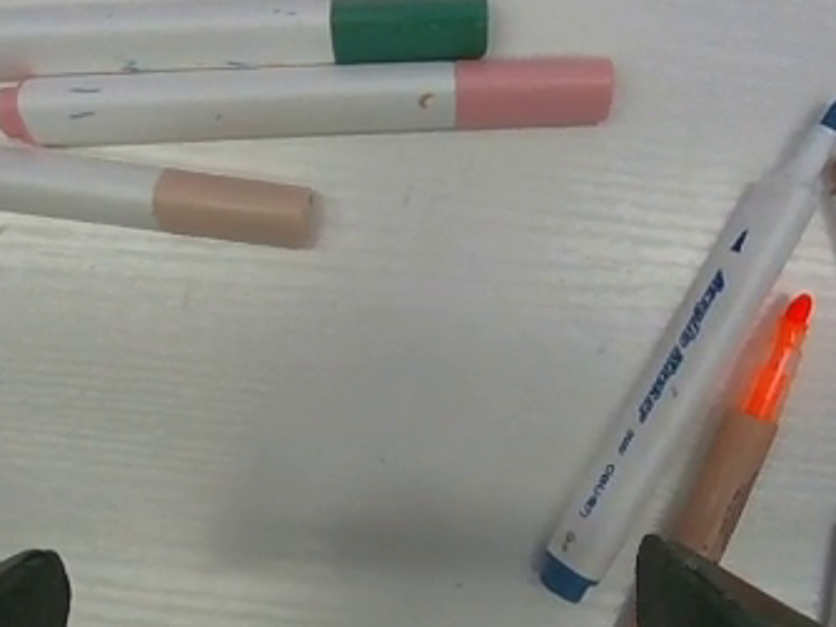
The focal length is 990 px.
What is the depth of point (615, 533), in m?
0.20
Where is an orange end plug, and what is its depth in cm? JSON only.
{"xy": [767, 390], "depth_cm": 19.6}
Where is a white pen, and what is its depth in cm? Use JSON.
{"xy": [729, 291], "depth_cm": 19.2}
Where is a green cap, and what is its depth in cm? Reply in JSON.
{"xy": [395, 28], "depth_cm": 18.7}
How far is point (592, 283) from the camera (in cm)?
20.0
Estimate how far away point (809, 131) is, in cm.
19.4
